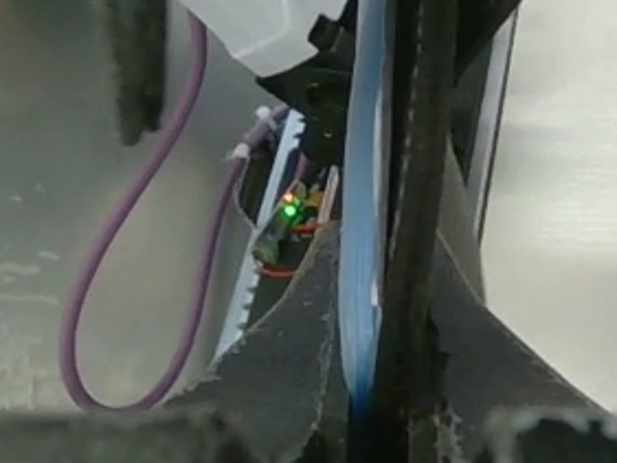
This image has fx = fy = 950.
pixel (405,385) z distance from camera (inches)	3
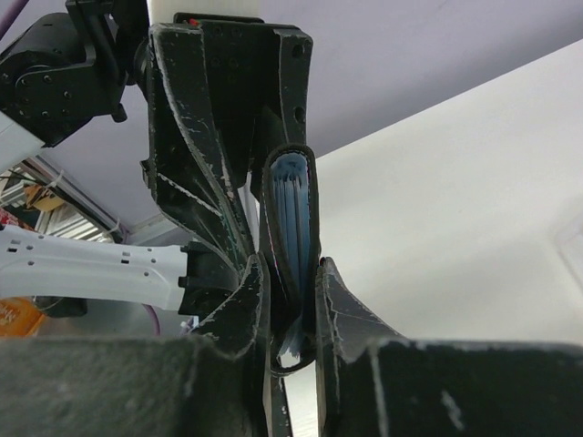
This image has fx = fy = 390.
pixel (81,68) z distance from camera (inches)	10
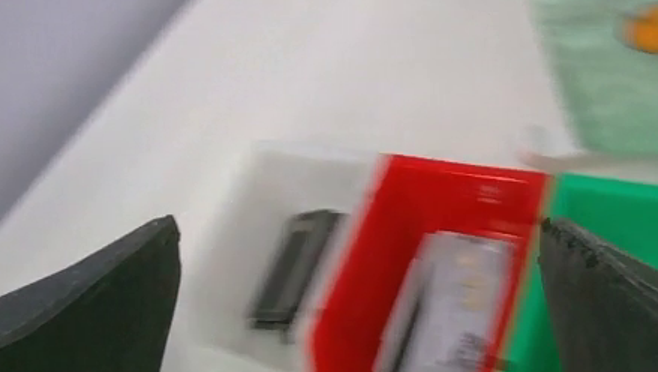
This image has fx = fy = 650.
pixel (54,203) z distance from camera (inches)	29
